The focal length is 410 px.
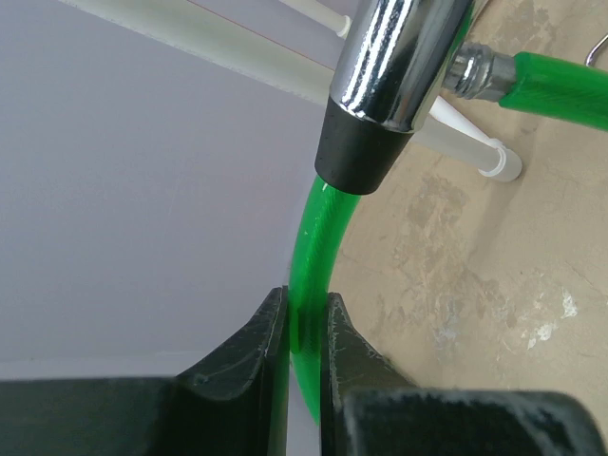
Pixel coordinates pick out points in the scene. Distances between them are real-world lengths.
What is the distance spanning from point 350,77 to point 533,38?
0.475 m

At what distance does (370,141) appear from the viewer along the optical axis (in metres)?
0.086

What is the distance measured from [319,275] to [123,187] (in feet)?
1.877

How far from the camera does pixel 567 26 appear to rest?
41.1 centimetres

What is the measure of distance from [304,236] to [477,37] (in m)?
0.508

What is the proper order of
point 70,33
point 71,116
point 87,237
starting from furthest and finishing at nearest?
point 87,237 → point 71,116 → point 70,33

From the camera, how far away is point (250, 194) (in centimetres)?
71.7

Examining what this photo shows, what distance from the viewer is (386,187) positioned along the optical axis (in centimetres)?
60.3

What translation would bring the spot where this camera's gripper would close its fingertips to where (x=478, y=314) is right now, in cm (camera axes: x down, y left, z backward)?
(7.5, -20.0, -31.0)

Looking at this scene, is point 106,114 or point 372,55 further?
point 106,114

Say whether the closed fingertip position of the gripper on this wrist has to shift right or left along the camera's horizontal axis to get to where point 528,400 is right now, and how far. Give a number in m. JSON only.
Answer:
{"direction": "right", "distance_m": 0.016}

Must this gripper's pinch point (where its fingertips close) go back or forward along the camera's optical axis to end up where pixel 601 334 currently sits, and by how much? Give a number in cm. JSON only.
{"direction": "forward", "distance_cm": 20.7}

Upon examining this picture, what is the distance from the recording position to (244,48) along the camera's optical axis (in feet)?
0.774

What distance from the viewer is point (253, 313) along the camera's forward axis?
2.715 ft

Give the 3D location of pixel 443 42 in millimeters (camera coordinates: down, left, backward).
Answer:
(-35, -26, -75)

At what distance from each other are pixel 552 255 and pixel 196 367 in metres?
0.421

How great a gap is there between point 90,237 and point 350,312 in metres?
0.404

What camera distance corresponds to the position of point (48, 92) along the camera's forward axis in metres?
0.529

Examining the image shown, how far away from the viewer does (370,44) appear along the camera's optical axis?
0.250 ft

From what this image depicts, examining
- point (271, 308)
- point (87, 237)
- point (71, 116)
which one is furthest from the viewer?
point (87, 237)

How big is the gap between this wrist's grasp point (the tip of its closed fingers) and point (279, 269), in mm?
671

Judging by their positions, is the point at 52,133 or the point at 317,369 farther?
the point at 52,133

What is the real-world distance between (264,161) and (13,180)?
0.350 meters

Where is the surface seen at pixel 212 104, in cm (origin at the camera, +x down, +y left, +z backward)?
(-18.7, 13.7, -62.6)

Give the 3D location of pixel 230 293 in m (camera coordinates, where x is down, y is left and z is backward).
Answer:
(0.123, 0.138, -0.781)

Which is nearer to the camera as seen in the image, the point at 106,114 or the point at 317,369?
the point at 317,369

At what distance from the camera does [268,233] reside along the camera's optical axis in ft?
2.523
